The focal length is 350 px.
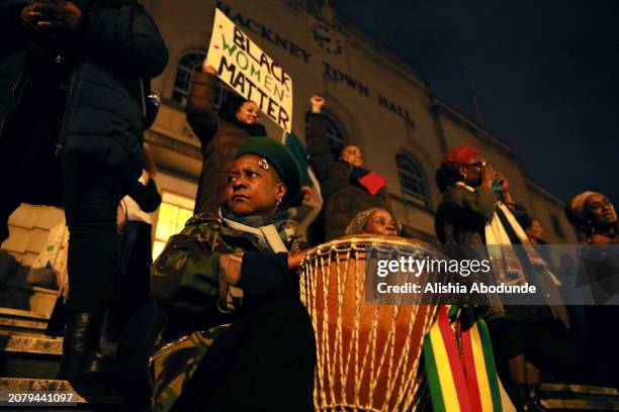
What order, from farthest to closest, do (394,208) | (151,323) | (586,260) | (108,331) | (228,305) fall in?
1. (394,208)
2. (586,260)
3. (108,331)
4. (151,323)
5. (228,305)

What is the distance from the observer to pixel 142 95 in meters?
2.14

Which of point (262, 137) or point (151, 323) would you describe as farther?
point (262, 137)

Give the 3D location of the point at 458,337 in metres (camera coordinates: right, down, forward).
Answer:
(0.67, 0.59, 1.57)

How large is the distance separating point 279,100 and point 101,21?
3.12 metres

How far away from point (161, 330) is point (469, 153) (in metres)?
3.15

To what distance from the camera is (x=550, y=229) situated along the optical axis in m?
17.3

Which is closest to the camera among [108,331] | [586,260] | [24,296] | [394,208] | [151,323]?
[151,323]

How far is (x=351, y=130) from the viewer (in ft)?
33.8

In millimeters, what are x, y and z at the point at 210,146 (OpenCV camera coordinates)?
(-900, -540, 3188)

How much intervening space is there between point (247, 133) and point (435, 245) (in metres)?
2.35

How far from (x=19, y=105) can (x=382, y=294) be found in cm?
200

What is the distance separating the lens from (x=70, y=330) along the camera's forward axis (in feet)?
4.97

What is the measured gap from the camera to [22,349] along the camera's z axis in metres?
1.62

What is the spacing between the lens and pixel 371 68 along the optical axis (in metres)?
12.2

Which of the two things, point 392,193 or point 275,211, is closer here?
point 275,211

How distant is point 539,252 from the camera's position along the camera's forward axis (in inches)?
133

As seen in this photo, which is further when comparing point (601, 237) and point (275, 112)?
point (275, 112)

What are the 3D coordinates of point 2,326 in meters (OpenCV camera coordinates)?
(-2.16, 0.85, 2.46)

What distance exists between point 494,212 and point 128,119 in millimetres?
2868

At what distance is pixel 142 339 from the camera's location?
1529 mm

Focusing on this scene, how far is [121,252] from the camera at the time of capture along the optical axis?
2945mm

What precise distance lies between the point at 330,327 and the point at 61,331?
2401 mm
